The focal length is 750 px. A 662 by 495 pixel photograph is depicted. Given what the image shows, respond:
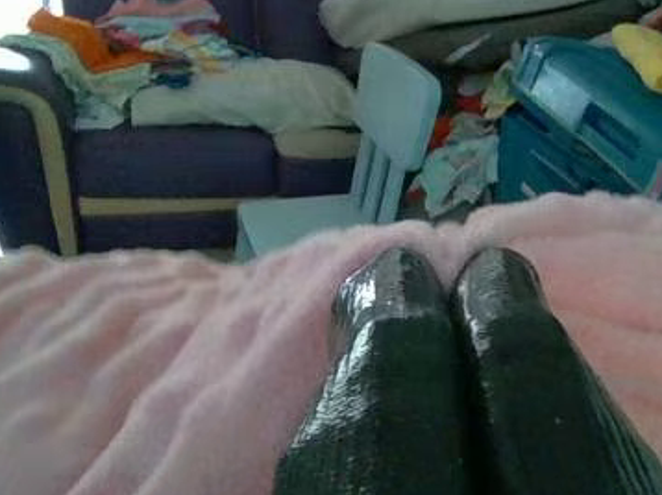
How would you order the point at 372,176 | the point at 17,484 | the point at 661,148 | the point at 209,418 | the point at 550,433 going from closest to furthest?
the point at 550,433 < the point at 209,418 < the point at 17,484 < the point at 661,148 < the point at 372,176

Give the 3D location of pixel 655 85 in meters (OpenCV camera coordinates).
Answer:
(0.387, -0.192, 0.865)

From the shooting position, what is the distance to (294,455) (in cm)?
6.3

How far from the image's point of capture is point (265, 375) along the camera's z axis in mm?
104

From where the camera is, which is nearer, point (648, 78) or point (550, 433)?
point (550, 433)

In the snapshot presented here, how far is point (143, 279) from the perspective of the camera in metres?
0.209

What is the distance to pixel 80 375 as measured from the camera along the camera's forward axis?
17.1 cm

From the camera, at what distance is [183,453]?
100mm

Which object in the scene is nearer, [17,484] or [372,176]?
[17,484]

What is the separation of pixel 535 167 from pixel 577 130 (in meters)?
0.120

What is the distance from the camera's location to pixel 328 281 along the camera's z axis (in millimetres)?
112

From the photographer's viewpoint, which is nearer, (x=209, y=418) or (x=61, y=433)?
(x=209, y=418)

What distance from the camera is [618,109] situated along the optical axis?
34.87 inches

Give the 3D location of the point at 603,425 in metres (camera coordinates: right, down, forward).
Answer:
(0.023, 0.015, 0.062)

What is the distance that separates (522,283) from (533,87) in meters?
1.040

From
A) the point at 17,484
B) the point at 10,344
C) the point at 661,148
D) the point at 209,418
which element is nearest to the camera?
the point at 209,418

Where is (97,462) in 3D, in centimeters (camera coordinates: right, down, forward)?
(-3.8, 3.5, 12.5)

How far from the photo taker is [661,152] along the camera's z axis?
81.9 centimetres

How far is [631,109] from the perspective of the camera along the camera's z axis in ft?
2.846

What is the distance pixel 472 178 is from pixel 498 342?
1235 mm

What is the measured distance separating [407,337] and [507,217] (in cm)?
7.4

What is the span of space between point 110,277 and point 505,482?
0.176 metres
